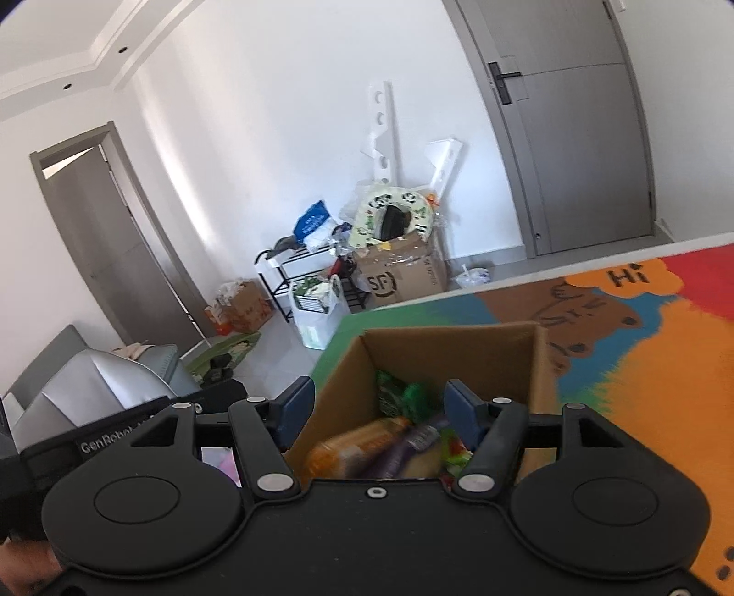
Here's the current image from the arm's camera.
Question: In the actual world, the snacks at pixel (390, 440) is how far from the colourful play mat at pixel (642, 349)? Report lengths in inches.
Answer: around 10.4 inches

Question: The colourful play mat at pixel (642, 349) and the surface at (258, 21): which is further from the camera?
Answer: the surface at (258, 21)

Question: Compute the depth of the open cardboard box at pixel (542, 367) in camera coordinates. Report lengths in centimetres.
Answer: around 18.9 centimetres

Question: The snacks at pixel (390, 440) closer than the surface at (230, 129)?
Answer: yep

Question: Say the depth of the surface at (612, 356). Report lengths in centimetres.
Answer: around 28.1 centimetres

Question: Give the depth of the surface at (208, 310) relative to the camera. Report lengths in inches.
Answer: around 94.7 inches

